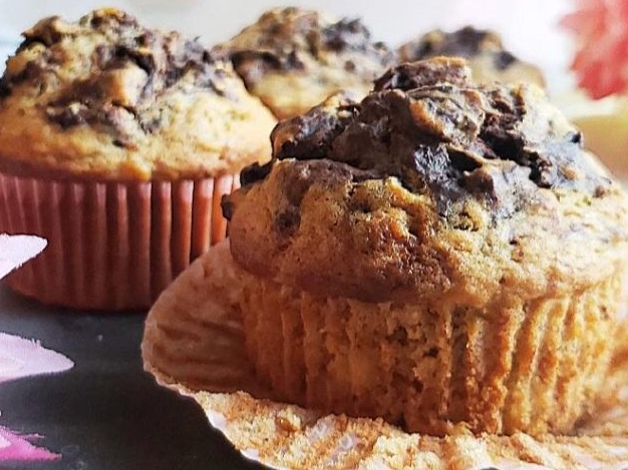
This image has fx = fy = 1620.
Q1. The chocolate chunk muffin at (x=432, y=256) — how wide is it in reality (cm)? Use a full sentence.
A1. The true width of the chocolate chunk muffin at (x=432, y=256) is 7.3 centimetres.

Q2. Kindly provide the distance between the chocolate chunk muffin at (x=432, y=256) and the pink paper cupcake liner at (x=103, y=235). In cm, please. Use a full sentence.
A2. As the crow flies, the chocolate chunk muffin at (x=432, y=256) to the pink paper cupcake liner at (x=103, y=235) is 11.0 centimetres.

Q3. What's the distance between the peeled paper liner at (x=351, y=446) and the muffin in pink liner at (x=111, y=156) (cm)? Use a full sentence.
A3. In the real scene, the peeled paper liner at (x=351, y=446) and the muffin in pink liner at (x=111, y=156) are separated by 10.9 centimetres, point to point.

Q4. So how far away from us is the muffin in pink liner at (x=111, y=156) in this picture (cm)? Use a full sentence.
A4. The distance between the lens and the muffin in pink liner at (x=111, y=156) is 37.2 centimetres.

